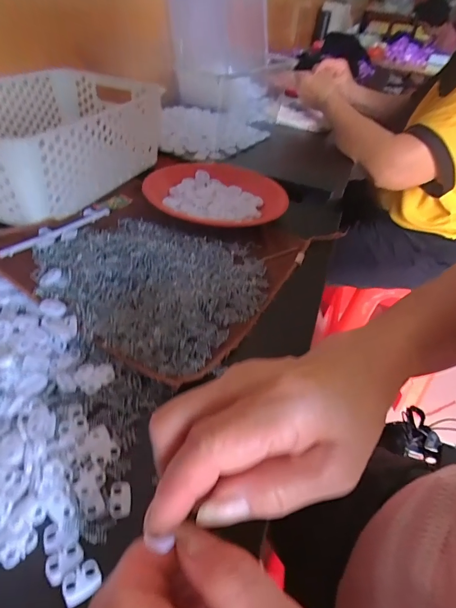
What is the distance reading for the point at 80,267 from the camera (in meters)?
0.36

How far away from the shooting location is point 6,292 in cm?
34.6

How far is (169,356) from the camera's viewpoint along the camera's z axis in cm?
30.4

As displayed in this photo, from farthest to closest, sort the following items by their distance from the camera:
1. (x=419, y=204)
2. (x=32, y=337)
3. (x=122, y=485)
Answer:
(x=419, y=204), (x=32, y=337), (x=122, y=485)

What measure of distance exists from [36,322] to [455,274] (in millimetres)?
362

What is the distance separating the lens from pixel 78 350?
0.31 m

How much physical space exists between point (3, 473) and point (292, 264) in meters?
0.33

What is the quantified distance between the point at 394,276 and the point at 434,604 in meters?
0.75

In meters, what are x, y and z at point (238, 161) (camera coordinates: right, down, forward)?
(0.020, -0.283, 0.722)

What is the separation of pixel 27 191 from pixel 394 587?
0.49 m

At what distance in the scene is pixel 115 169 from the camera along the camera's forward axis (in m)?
0.62

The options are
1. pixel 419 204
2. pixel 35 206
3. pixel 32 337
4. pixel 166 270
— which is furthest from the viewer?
pixel 419 204

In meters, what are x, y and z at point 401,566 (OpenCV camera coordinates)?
(0.125, 0.189, 0.262)

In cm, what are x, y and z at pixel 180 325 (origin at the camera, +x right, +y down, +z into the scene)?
(-4.2, 1.9, 32.4)

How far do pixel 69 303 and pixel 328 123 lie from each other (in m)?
0.86

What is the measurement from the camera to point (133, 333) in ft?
1.04

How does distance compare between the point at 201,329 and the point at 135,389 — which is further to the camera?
the point at 201,329

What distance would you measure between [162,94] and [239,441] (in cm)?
63.1

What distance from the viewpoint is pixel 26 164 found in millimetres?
386

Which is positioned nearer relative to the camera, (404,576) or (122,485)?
(122,485)

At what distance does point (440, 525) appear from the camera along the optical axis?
272 millimetres

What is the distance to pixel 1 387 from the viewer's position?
272 millimetres

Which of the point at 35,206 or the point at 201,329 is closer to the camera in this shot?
the point at 201,329
